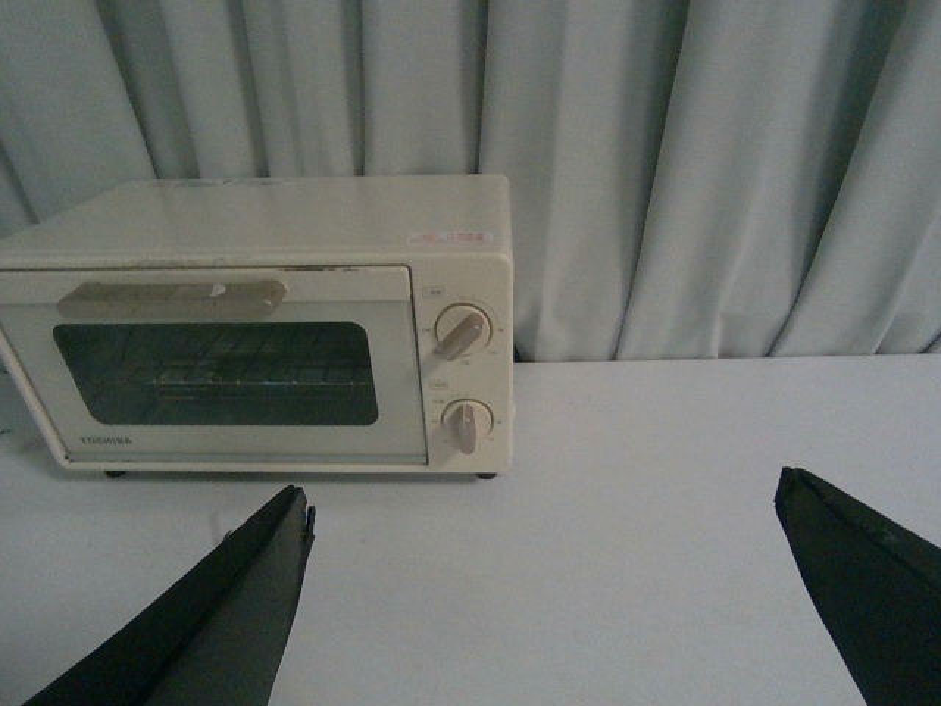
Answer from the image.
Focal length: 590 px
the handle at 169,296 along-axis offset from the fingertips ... 247 mm
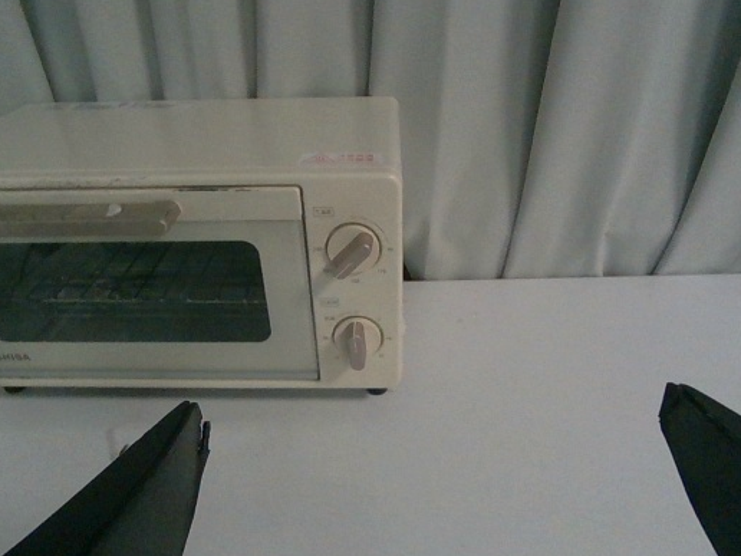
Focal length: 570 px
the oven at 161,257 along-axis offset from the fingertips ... 282 mm
